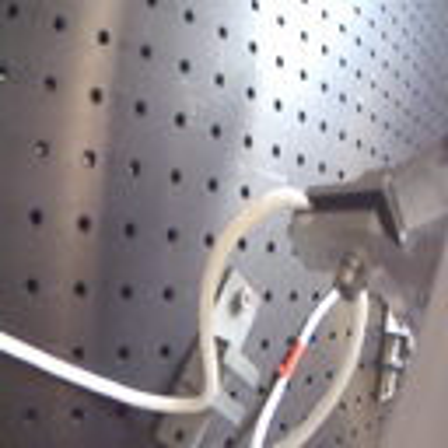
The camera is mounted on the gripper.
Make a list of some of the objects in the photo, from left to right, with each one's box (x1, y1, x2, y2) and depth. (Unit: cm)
1. metal bracket: [158, 270, 262, 448]; 22.4 cm
2. metal bracket: [374, 301, 416, 402]; 33.4 cm

